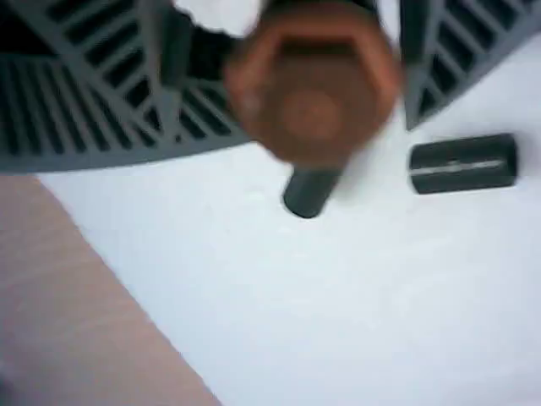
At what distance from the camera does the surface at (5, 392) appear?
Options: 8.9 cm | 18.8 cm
18.8 cm

